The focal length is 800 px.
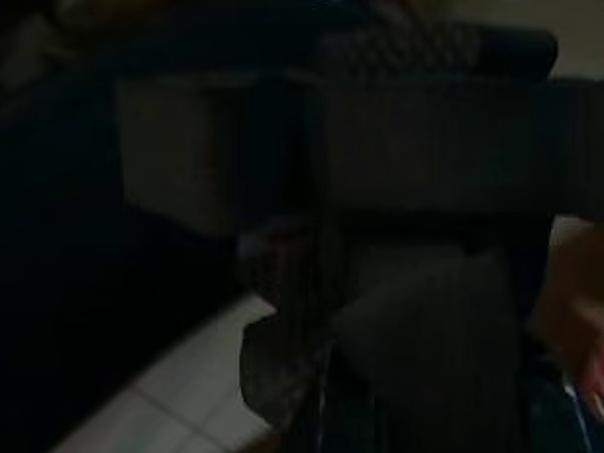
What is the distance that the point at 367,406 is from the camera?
3.30 inches

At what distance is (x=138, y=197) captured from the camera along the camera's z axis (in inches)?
4.57

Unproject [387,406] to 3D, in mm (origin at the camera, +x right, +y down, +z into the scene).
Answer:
(9, 19, 86)

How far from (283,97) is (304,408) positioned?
41 mm

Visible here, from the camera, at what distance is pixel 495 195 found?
97 millimetres

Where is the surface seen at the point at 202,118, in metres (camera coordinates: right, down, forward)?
(-0.012, -0.013, 0.100)

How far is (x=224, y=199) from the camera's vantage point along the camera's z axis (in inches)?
3.97

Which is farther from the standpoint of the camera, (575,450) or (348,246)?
(348,246)

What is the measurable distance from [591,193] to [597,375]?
41.5 centimetres

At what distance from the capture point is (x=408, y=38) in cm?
10.7

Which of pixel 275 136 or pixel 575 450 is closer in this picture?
pixel 575 450

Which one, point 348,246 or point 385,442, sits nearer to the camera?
point 385,442

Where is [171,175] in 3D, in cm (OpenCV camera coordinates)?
(-1.7, -0.7, 10.7)

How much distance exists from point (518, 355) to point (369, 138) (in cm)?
3.3

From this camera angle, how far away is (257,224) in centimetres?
10.4

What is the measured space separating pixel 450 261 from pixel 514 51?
0.03m

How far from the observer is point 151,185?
0.367ft

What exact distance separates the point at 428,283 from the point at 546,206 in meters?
0.02

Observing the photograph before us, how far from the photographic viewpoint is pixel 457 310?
90 mm

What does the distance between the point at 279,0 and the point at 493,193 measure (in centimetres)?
43.3

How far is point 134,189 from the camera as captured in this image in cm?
11.6
